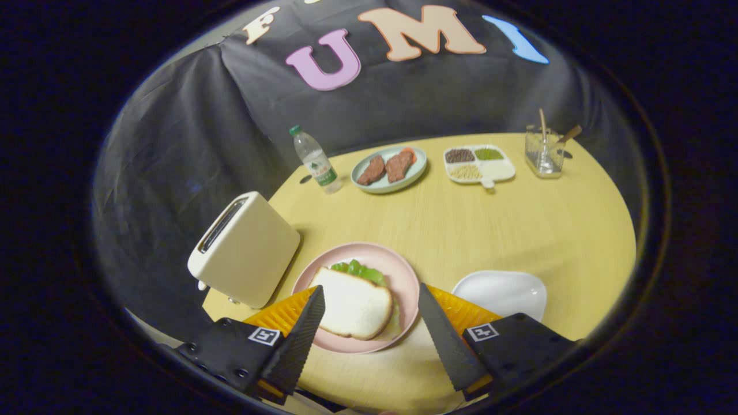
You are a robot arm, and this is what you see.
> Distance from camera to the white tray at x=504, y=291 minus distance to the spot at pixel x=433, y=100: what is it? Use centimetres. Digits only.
-32
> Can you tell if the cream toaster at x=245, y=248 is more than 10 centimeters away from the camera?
yes
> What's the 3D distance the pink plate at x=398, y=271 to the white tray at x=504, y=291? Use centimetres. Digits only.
17
